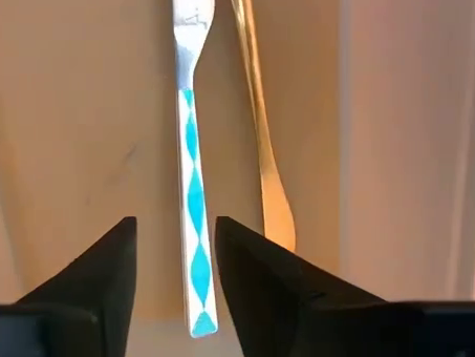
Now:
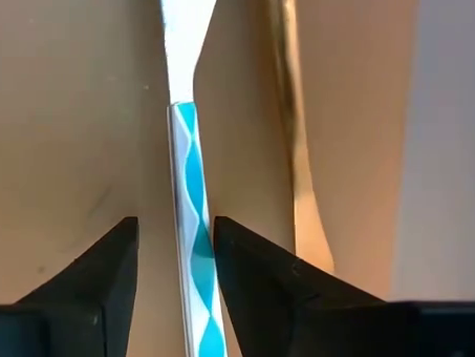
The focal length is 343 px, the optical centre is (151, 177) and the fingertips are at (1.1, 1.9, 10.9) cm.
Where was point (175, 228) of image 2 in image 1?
[177, 176]
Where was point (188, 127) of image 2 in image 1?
[188, 105]
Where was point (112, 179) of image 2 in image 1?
[138, 138]
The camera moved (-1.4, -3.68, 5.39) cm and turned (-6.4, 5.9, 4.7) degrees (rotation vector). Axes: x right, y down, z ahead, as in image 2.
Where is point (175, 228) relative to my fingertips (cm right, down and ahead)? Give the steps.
Match in image 1: (177, 176)
Lens distortion: small
Corrected for the turn = (177, 176) rotated by (6.4, -5.9, -4.7) degrees = (140, 137)
Parallax in y = 137 − 228 = -91 px
Pixels from centre = 137 − 177 = -40 px
Depth = (focal length × move down − pixels from centre × move ahead) / parallax = (343 × (-3.68) − (-40) × 5.39) / (-91) = (-1262.24 − (-215.6)) / (-91) = -1046.64 / (-91) = 11.5 cm
Right of the camera = (x − centre x) × depth / focal length = (175 − 151) × 11.5 / 343 = 0.8 cm
Down from the camera = (y − centre y) × depth / focal length = (228 − 177) × 11.5 / 343 = 1.7 cm
Offset = (right, down, depth) − fingertips = (0.8, 1.7, 11.5) − (1.1, 1.9, 10.9) = (-0.3, -0.2, 0.6) cm
Would the fingertips close on that exact spot? maybe
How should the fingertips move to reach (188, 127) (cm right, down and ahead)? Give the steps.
Match in image 1: (188, 105)
Lens distortion: small
Corrected for the turn = (188, 105) rotated by (6.4, -5.9, -4.7) degrees = (145, 63)
Parallax in y = 63 − 127 = -64 px
Pixels from centre = 63 − 177 = -114 px
Depth = (focal length × move down − pixels from centre × move ahead) / parallax = (343 × (-3.68) − (-114) × 5.39) / (-64) = (-1262.24 − (-614.46)) / (-64) = -647.78 / (-64) = 10.1 cm
Right of the camera = (x − centre x) × depth / focal length = (188 − 151) × 10.1 / 343 = 1.1 cm
Down from the camera = (y − centre y) × depth / focal length = (127 − 177) × 10.1 / 343 = -1.5 cm
Offset = (right, down, depth) − fingertips = (1.1, -1.5, 10.1) − (1.1, 1.9, 10.9) = (0.0, -3.4, -0.8) cm
Would the fingertips close on that exact spot? no
